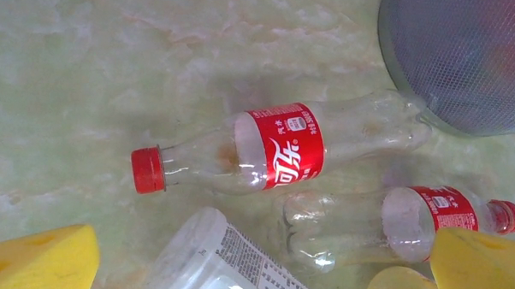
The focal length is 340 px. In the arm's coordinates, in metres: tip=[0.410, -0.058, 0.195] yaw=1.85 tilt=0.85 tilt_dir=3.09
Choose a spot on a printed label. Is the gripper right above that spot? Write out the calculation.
Printed label: pixel (289, 127)
Going straight down, the gripper lands at: (192, 216)
Error right in the picture ≈ 0.060 m
Error up in the picture ≈ 0.061 m
Picture right, in the arm's axes = (cos(yaw), sin(yaw)) = (cos(1.85), sin(1.85)) = (-0.276, 0.961)
Picture up, in the arm's axes = (-sin(yaw), cos(yaw)) = (-0.961, -0.276)
Move = error right * picture right + error up * picture up = 0.060 * (-0.276, 0.961) + 0.061 * (-0.961, -0.276) = (-0.075, 0.041) m
New position = tip + move = (0.410, -0.058) + (-0.075, 0.041) = (0.335, -0.017) m
Distance to move = sqrt((-0.075)^2 + 0.041^2) = 0.085 m
Lined up (within 0.02 m)? 0.085 >= 0.02, so no
